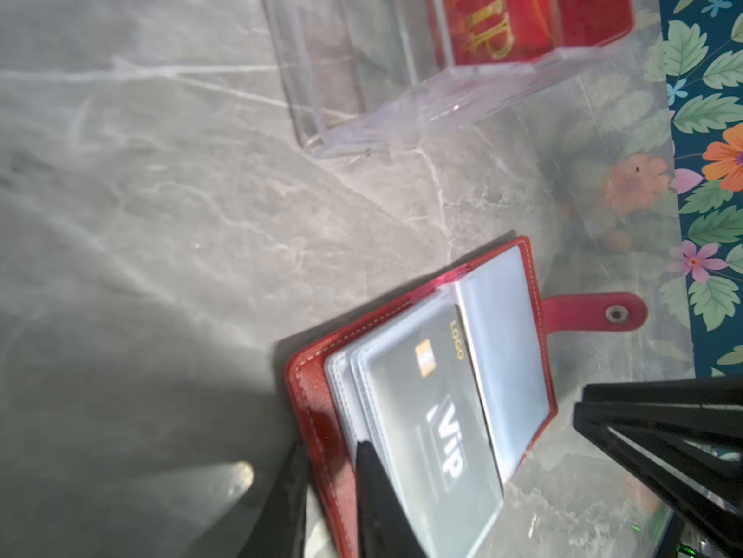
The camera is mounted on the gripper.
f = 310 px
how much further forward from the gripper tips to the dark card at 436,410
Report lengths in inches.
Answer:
1.0in
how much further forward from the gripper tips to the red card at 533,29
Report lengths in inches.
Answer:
2.4in
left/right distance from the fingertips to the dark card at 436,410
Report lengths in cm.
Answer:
Right: 4.1cm
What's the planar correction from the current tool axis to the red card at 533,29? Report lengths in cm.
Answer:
Right: 6.6cm; up: 11.1cm
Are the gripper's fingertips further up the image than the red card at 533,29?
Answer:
No
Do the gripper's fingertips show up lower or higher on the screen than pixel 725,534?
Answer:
Higher
